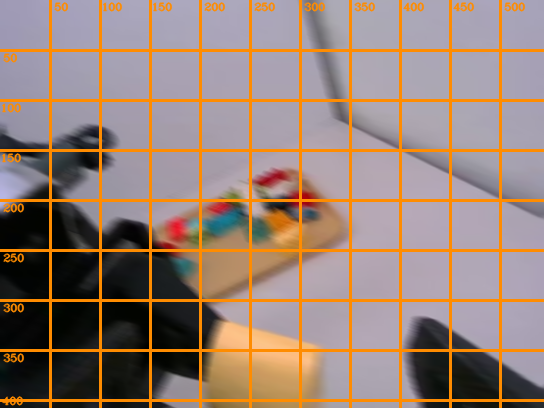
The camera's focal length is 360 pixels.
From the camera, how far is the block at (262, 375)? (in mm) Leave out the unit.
99
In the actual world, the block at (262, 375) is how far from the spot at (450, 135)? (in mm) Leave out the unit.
562
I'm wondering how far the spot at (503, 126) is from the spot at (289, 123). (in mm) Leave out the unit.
489
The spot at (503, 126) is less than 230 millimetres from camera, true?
no
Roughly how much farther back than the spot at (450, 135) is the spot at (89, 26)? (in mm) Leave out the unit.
100
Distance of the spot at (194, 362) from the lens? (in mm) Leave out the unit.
122
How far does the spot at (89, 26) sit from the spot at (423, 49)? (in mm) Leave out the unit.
580
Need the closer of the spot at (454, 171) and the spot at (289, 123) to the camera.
spot at (454, 171)
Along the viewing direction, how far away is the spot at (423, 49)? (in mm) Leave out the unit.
530
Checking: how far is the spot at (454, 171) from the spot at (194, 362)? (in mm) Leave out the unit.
579
